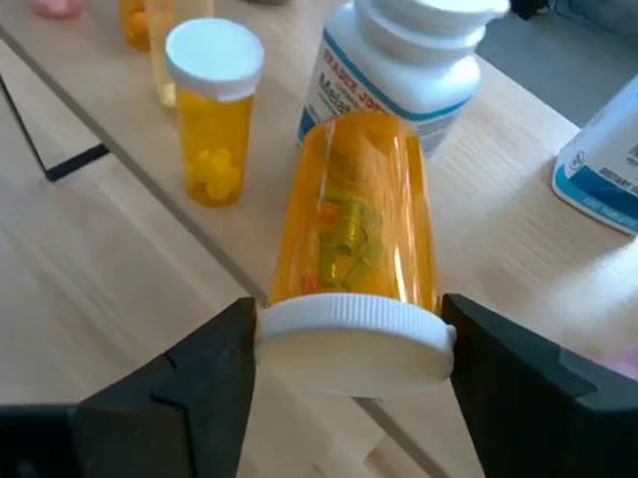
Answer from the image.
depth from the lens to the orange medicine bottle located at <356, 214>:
4.0 inches
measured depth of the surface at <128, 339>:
10.7 inches
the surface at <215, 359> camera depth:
2.9 inches
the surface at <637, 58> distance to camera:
91.7 inches
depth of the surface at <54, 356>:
10.1 inches
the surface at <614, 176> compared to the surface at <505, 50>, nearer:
the surface at <614, 176>
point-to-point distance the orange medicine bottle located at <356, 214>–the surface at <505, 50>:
93.1 inches
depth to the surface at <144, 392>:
2.4 inches
